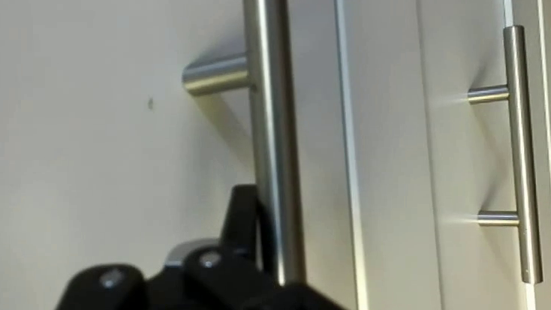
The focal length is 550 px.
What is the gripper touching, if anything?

The black gripper is at the lower part of the nearer metal bar handle and appears to be touching or gripping it.

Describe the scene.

A close-up view shows pale, whitish panels fitted with brushed metal bar handles, one near the middle and another at the right. Part of a black gripper with visible screws reaches in from the bottom, next to the nearer handle. The handles cast soft shadows on the panels.

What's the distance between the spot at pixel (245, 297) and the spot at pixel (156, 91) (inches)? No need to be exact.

approx 3 inches

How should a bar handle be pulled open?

Grip the bar firmly around its middle and pull it steadily straight away from the panel, without twisting.

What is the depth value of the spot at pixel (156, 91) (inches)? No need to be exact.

6 inches or so.

